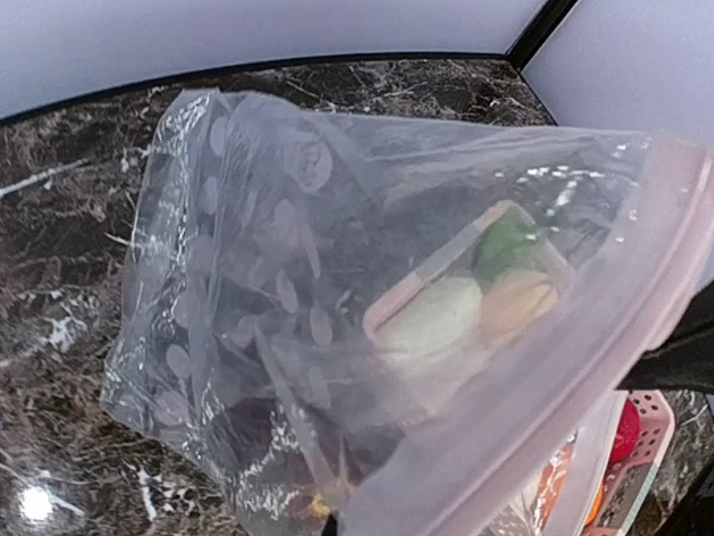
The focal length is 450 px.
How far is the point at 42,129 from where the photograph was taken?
0.37m

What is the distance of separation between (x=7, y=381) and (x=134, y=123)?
27.5cm

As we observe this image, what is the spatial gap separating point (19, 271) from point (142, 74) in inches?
10.32

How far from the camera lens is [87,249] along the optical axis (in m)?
0.34

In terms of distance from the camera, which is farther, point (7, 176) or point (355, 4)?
point (355, 4)

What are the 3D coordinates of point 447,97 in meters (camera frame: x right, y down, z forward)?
(0.123, -0.232, 0.580)

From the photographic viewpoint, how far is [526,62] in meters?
0.73

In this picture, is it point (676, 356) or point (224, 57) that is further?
point (224, 57)

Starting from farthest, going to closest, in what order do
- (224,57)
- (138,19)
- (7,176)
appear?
(224,57)
(138,19)
(7,176)

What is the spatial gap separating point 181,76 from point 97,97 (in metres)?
0.10

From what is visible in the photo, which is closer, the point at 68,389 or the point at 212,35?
the point at 68,389

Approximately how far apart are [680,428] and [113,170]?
0.74 meters

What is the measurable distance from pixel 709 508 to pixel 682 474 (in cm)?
6.4

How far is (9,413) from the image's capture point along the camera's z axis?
265mm

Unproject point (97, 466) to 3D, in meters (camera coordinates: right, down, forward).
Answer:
(-0.192, 0.146, 0.276)

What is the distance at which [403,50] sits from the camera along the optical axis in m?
0.62

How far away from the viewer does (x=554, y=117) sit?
72.8 centimetres

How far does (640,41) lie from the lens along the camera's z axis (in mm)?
546

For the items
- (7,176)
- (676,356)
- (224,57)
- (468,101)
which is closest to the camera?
(676,356)

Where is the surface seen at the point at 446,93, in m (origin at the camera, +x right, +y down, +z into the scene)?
(0.123, -0.239, 0.584)

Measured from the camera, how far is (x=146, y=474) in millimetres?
286

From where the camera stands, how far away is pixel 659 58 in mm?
529

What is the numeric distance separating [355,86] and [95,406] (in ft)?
1.47
